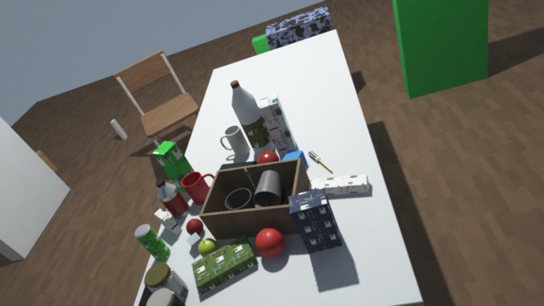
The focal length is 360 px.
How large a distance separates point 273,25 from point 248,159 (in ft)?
5.223

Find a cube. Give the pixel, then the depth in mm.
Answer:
[194,241], 1129 mm

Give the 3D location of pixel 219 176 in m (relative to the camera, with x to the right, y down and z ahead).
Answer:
(-0.179, 0.082, 1.225)

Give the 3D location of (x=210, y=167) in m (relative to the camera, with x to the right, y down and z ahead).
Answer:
(-0.250, 0.061, 1.477)

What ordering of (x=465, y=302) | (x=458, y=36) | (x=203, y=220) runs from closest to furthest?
1. (x=203, y=220)
2. (x=465, y=302)
3. (x=458, y=36)

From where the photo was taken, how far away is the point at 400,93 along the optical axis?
2.760 meters

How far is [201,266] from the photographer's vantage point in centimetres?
104.6

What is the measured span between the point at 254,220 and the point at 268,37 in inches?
72.95

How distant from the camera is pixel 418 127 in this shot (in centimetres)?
240.0

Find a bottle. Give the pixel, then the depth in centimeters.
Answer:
(251, 119), 131.5 centimeters

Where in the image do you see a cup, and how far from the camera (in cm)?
(269, 186), 103.0 cm

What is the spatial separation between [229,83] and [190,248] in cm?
113.4

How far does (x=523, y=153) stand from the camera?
6.410 feet

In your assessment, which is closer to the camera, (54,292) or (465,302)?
(465,302)

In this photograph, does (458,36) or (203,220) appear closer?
(203,220)

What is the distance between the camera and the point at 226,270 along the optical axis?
3.292ft

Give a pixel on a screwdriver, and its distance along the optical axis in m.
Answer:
[317,159], 1.263 m

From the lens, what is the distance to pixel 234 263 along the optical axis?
3.319ft

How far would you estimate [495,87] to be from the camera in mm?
2437

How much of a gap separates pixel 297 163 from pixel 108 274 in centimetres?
184.9

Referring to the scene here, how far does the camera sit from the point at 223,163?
1473mm
